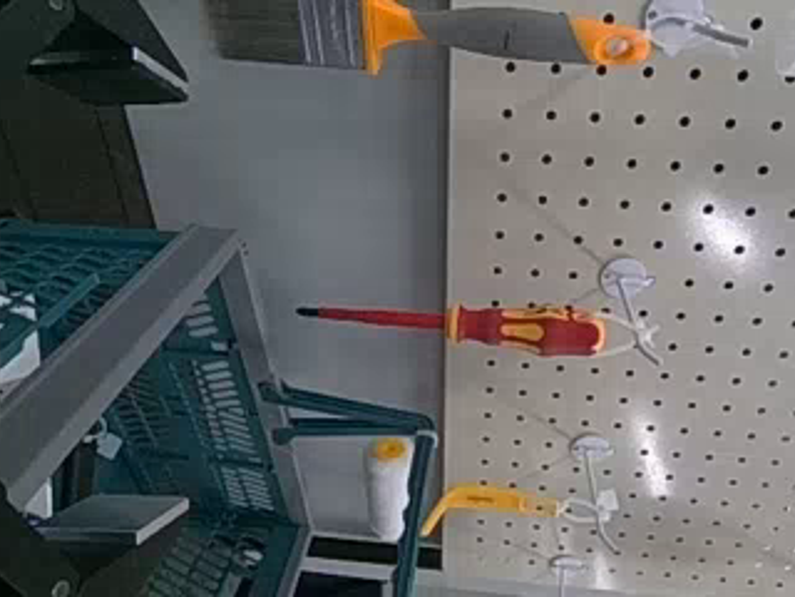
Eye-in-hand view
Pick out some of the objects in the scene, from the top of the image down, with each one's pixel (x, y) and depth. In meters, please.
1. paint brush: [309, 33]; 0.279 m
2. metal pegboard hook: [627, 277]; 0.407 m
3. red yellow screwdriver: [547, 329]; 0.339 m
4. metal pegboard hook: [590, 448]; 0.495 m
5. white paint roller: [388, 461]; 0.416 m
6. yellow hook tool: [465, 496]; 0.446 m
7. metal pegboard hook: [562, 565]; 0.582 m

